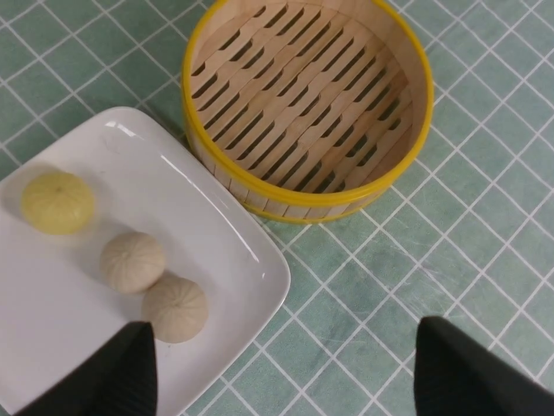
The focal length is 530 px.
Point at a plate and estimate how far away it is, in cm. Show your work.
Position in the image: (25, 310)
Edge pixels: (9, 175), (198, 395)
Size in pixels = sqrt((198 - 9)**2 + (395 - 175)**2) = 290 px
True size ~ 24.5 cm
Distance from the camera = focal length * true size / size in pixels = 530 * 24.5 / 290 = 44.8 cm
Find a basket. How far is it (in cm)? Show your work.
Position in the image: (307, 89)
Edge pixels: (184, 111), (431, 111)
Size in pixels = 431 - 184 = 247 px
True size ~ 21.6 cm
Distance from the camera = focal length * true size / size in pixels = 530 * 21.6 / 247 = 46.3 cm
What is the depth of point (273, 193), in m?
0.436
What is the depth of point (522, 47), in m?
0.588
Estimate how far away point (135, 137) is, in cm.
48.6
